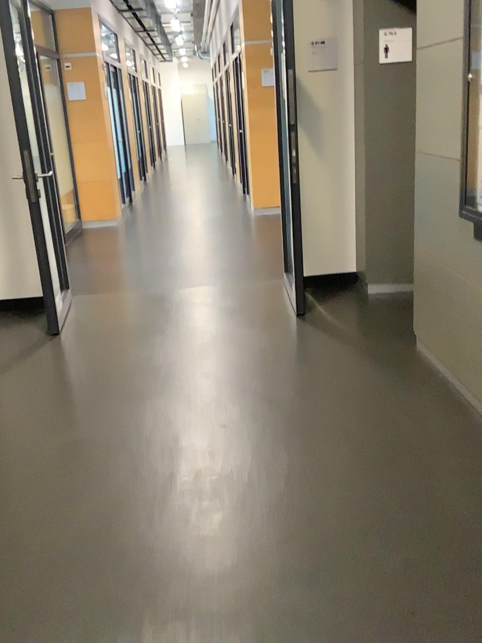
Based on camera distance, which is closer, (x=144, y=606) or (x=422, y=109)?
(x=144, y=606)

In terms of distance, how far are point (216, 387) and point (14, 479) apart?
1.14 metres

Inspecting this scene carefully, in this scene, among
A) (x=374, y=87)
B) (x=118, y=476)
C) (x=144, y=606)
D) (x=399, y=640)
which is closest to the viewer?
(x=399, y=640)

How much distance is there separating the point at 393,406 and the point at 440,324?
1.67 ft

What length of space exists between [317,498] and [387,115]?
2.96m

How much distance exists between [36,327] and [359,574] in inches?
127

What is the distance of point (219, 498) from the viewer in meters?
2.54

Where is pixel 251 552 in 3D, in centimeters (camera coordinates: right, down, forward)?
(3, 75, 224)

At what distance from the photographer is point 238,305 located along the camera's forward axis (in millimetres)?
4800

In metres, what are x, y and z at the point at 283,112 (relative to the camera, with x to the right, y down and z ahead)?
(0.26, -1.29, 4.12)

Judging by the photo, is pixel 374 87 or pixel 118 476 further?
pixel 374 87

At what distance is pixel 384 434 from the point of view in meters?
2.92

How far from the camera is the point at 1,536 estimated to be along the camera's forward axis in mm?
2386

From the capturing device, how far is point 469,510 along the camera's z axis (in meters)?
2.38

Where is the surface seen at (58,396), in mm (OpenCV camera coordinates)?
(-955, 394, 3521)

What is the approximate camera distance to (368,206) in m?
4.78

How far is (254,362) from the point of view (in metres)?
3.81

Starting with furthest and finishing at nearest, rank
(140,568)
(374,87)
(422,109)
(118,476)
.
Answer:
(374,87), (422,109), (118,476), (140,568)

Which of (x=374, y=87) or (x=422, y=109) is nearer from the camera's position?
(x=422, y=109)

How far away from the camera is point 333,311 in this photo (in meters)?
4.56

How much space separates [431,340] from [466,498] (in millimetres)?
1247

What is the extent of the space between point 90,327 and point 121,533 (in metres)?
2.41

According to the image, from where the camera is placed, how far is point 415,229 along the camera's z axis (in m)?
3.68
